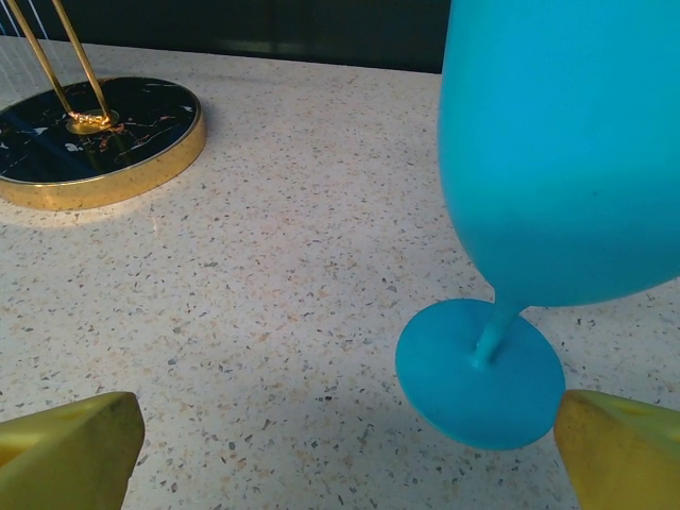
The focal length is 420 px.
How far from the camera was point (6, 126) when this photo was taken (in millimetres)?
297

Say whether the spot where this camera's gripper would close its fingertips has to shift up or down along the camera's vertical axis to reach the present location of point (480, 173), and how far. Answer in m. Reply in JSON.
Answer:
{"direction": "up", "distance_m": 0.053}

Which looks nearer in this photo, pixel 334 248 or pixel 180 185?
pixel 334 248

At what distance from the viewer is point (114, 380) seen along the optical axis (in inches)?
7.27

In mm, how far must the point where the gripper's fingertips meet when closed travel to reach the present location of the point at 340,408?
88

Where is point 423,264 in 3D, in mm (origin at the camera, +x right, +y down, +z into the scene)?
(46, 3, 234)

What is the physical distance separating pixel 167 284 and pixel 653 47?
0.220 meters

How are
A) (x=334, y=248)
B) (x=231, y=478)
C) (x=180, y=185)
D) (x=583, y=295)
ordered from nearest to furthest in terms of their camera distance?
(x=583, y=295), (x=231, y=478), (x=334, y=248), (x=180, y=185)

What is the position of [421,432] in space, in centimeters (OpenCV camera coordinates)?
(3.3, 7.1, 16.9)

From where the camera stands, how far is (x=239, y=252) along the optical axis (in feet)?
0.786

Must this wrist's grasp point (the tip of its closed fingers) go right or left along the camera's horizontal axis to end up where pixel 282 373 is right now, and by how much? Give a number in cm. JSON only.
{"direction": "left", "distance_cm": 2.8}

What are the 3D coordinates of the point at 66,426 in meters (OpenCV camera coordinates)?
(-0.050, 0.030, 0.074)

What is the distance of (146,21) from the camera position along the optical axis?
443mm

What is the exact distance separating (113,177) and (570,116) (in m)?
0.266

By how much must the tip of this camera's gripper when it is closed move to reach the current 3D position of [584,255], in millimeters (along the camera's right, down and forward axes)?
(48, -35, -9)

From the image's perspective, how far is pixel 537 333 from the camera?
7.79 inches

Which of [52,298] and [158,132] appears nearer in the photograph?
[52,298]

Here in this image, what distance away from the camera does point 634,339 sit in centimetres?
20.0

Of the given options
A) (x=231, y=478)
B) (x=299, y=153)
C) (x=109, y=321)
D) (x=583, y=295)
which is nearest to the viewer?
(x=583, y=295)

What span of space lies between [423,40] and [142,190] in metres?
0.296

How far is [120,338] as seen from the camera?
20.0 cm

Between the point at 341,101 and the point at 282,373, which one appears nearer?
the point at 282,373

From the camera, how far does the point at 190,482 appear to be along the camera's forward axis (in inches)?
6.15

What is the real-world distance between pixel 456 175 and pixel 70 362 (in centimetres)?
19.1

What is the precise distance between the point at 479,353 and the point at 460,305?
0.036 meters

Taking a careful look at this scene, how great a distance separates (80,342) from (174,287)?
0.050m

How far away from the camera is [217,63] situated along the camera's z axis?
425mm
